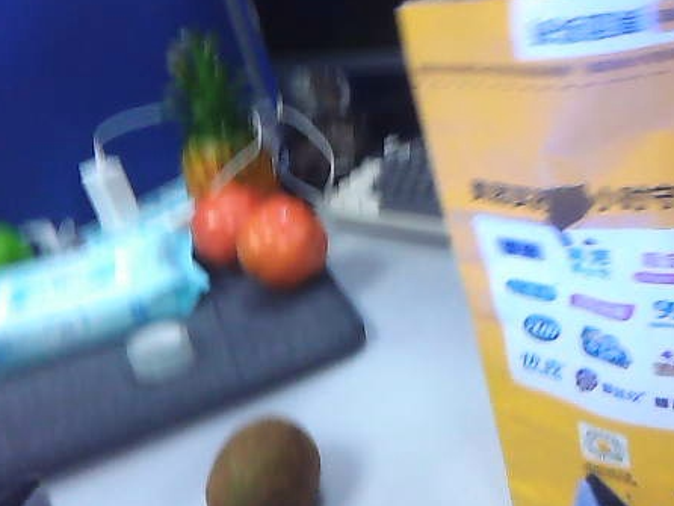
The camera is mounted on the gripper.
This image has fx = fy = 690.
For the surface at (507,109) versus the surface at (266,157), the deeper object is the surface at (266,157).
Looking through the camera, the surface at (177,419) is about 19.7 inches away.
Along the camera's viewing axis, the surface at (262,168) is 29.0 inches out.
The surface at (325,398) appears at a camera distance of 19.7 inches.
